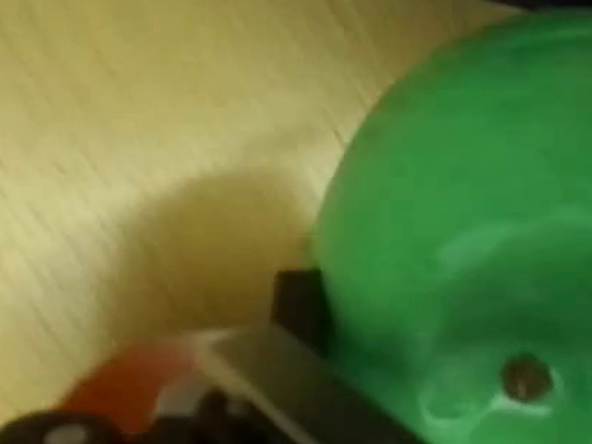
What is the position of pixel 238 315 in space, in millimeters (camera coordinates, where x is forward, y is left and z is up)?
(284, 15, -24)

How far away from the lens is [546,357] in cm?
13.0

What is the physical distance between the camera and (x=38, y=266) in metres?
0.280

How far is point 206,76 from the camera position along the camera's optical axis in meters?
0.256

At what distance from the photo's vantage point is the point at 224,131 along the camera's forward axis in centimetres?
26.2

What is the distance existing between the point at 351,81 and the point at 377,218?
0.384ft

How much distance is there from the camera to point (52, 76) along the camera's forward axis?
258mm

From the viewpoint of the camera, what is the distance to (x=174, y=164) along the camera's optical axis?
266 millimetres

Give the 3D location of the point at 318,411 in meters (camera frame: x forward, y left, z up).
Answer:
(0.109, -0.002, -0.019)

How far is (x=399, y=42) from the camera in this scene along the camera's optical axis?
0.250 m

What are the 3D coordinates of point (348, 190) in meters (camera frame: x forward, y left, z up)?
(0.150, -0.008, 0.004)

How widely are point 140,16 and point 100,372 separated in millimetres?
83

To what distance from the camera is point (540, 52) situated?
0.144 m

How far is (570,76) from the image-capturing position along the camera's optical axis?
0.139 meters

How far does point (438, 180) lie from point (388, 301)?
0.056ft

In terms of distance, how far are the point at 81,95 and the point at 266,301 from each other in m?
0.071

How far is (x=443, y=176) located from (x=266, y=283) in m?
0.146
